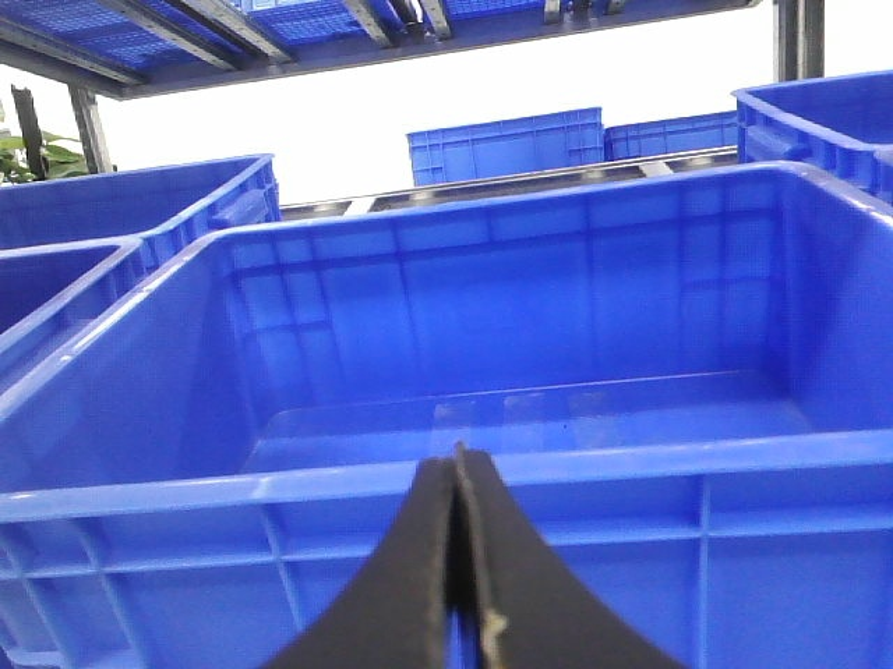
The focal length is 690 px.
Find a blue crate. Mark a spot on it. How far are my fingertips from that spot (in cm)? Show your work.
Where the fingertips would meet: at (459, 507), depth ≈ 11.7 cm
Blue crate: at (568, 138), depth ≈ 151.9 cm
Ahead = object depth - fingertip depth = 151.9 - 11.7 = 140.2 cm
Right of the fingertips ≈ 27.6 cm
Down from the fingertips ≈ -42.9 cm
Total distance = sqrt(ahead^2 + right^2 + down^2) = sqrt(140.2^2 + 27.6^2 + (-42.9)^2) = 149.2 cm
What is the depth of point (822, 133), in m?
0.549
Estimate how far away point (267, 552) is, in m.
0.232
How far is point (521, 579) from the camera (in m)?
0.076
